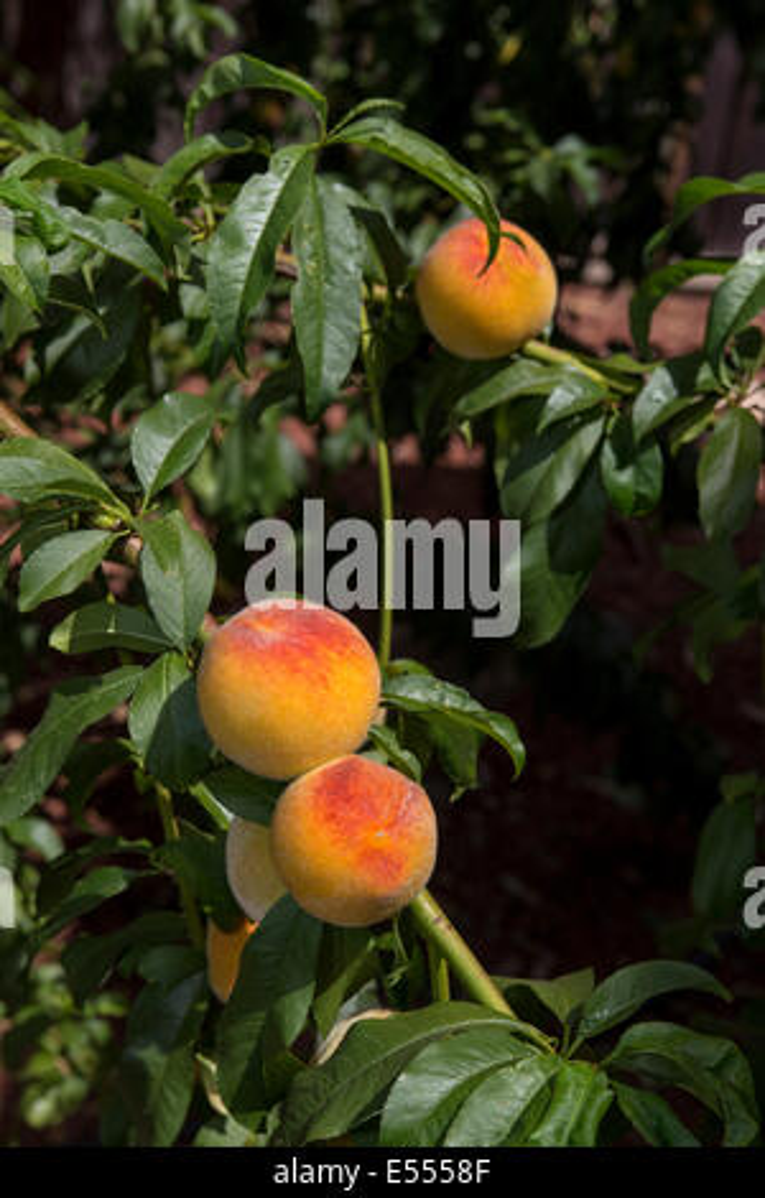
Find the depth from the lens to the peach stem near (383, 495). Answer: 85.2 centimetres
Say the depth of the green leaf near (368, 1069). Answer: 71.4 centimetres
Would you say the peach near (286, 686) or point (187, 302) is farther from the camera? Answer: point (187, 302)
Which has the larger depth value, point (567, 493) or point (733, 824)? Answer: point (733, 824)
